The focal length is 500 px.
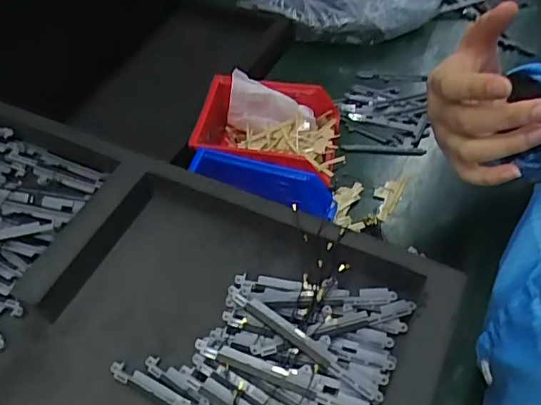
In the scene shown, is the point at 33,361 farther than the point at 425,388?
Yes

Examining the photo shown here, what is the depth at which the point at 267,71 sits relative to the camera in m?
0.681

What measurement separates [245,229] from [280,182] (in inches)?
6.16

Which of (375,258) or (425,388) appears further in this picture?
(375,258)

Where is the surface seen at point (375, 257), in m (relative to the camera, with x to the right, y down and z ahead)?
(0.060, 0.031, 0.288)

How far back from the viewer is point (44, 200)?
342 mm

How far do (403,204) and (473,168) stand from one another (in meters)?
0.168

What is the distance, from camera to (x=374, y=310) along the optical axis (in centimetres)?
28.4

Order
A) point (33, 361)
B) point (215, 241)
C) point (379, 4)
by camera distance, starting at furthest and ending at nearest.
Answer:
point (379, 4) > point (215, 241) > point (33, 361)

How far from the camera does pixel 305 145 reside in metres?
0.534

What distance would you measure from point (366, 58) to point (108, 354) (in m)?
0.554

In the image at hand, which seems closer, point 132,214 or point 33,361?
point 33,361

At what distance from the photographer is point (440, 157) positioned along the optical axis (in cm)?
55.8

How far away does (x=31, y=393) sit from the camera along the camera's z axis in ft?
0.886

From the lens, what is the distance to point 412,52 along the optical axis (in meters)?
0.703

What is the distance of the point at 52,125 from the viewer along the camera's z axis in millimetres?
359

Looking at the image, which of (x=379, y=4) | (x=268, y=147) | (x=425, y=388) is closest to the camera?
(x=425, y=388)

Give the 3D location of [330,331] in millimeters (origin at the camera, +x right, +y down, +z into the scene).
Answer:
(32, 69, 271)

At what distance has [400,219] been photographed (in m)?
0.515

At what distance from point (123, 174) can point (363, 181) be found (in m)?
0.293

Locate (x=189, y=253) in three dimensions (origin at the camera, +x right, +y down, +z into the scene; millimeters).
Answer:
(-51, 32, 319)

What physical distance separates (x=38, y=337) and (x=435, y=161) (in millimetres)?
430

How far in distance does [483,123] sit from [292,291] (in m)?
0.169
